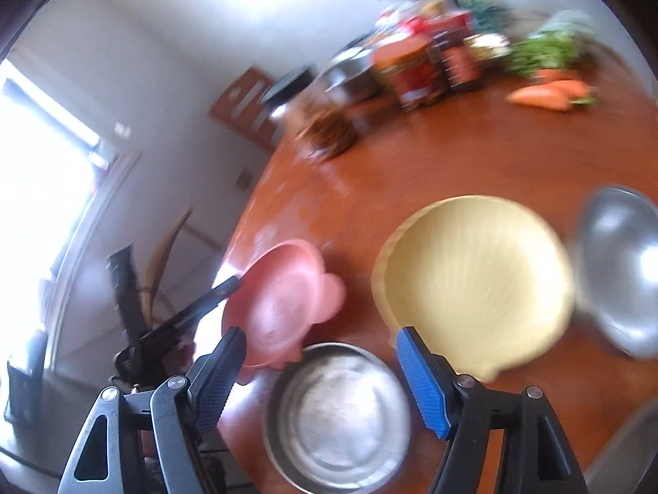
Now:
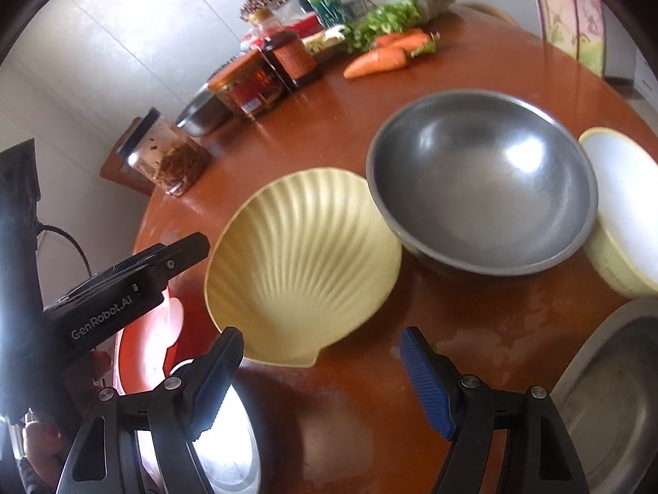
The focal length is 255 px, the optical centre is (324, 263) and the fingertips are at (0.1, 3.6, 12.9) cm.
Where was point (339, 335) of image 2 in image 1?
[508, 360]
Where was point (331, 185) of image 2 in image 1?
[518, 223]
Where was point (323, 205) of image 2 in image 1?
[509, 239]
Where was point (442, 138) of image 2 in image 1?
[621, 226]
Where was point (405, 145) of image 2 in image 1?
[589, 215]
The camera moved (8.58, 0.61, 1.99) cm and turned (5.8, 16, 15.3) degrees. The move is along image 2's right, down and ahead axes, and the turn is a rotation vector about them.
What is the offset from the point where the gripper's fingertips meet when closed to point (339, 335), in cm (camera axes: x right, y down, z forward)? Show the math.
Match in image 1: (508, 360)
Lens distortion: too large to triangulate
Depth ≈ 14.2 cm
Right of the camera = (x - centre x) * depth / focal length = (339 - 324) * 14.2 / 255 = 0.8 cm
Down from the camera = (y - centre y) * depth / focal length = (335 - 263) * 14.2 / 255 = 4.0 cm
Offset = (right, down, depth) - fingertips = (0.8, 4.0, 14.2) - (0.1, 3.6, 12.9) = (0.7, 0.4, 1.3) cm
Between the fingers? maybe
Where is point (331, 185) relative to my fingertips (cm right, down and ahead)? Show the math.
Match in image 1: (518, 223)
Lens distortion: too large to triangulate
Depth ≈ 17.8 cm
Right of the camera ≈ 0.5 cm
Down from the camera ≈ -5.6 cm
Offset = (right, down, depth) - fingertips = (0.5, -5.6, 17.8) - (0.1, 3.6, 12.9) = (0.4, -9.2, 4.9) cm
Between the fingers? no
